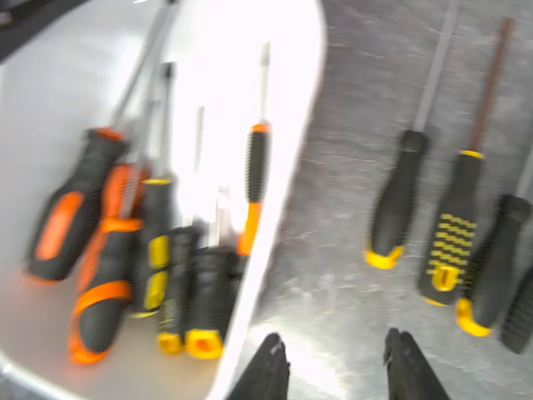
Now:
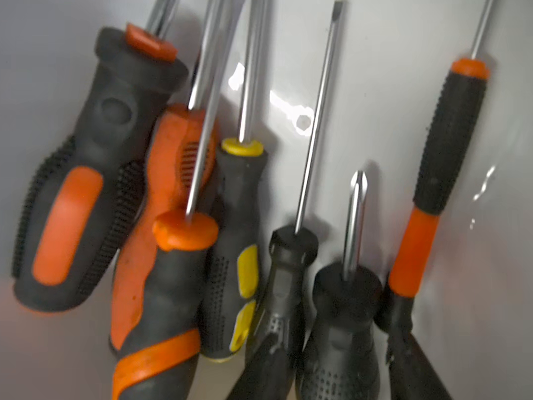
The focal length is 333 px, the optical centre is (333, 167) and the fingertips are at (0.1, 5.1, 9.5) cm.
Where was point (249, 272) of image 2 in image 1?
[160, 252]
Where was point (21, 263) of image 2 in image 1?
[33, 252]
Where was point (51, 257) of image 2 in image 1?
[48, 242]
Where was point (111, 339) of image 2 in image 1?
[78, 290]
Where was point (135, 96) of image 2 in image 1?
[103, 156]
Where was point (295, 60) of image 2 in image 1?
[182, 136]
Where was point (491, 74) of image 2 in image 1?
[268, 130]
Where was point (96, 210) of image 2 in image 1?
[77, 216]
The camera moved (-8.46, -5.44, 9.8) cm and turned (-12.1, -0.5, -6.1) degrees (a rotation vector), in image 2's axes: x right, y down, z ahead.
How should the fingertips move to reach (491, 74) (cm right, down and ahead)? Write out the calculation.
In image 1: (268, 130)
Lens distortion: small
Corrected for the turn = (268, 130) rotated by (12.1, 0.5, 6.1) degrees = (276, 49)
Parallax in x = 276 − 491 = -215 px
Pixels from centre = 276 − 333 = -57 px
Depth = (focal length × move right − pixels from centre × move ahead) / parallax = (333 × (-8.46) − (-57) × 9.8) / (-215) = (-2817.18 − (-558.6)) / (-215) = -2258.58 / (-215) = 10.5 cm
Right of the camera ≈ 5.0 cm
Down from the camera ≈ -2.7 cm
From the fingertips = (right, down, depth) − fingertips = (5.0, -2.7, 10.5) − (0.1, 5.1, 9.5) = (4.9, -7.8, 1.0) cm
Would closing now pinch that exact spot? no
